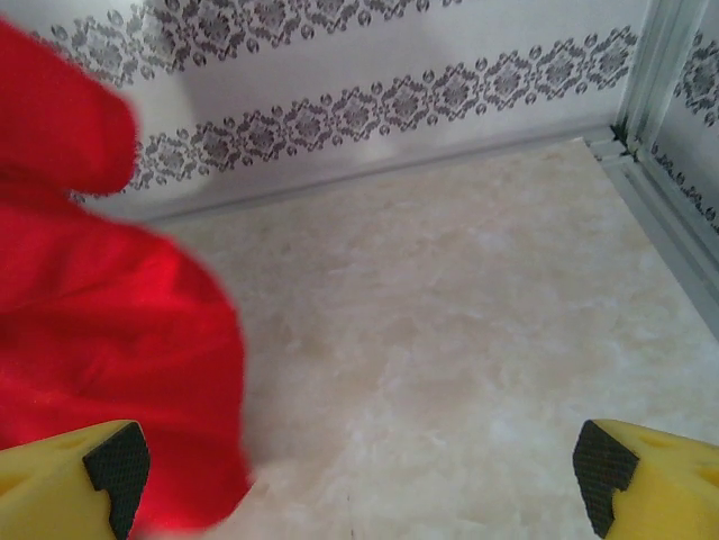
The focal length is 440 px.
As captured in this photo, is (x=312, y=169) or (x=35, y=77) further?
(x=312, y=169)

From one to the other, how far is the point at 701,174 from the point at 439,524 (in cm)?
44.5

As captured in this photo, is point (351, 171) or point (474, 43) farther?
point (351, 171)

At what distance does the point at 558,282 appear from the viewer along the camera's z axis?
415 mm

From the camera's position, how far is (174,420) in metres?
0.253

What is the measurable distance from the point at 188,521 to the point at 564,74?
0.565 m

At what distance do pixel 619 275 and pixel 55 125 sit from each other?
0.438 metres

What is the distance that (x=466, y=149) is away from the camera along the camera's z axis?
0.565 meters

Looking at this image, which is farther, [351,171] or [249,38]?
[351,171]

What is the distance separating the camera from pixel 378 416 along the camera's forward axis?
1.218ft

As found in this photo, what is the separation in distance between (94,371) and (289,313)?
241 millimetres

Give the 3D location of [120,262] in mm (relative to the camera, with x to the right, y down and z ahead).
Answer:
(-119, -6, 219)

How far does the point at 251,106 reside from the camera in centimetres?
50.8

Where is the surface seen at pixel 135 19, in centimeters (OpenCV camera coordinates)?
(-22.1, -25.1, 43.0)

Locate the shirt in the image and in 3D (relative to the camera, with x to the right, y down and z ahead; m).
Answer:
(102,338), at (-0.133, 0.033, 0.226)

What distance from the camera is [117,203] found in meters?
0.596

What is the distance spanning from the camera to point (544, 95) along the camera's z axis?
1.721 ft

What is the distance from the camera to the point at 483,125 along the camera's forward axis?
21.66 inches
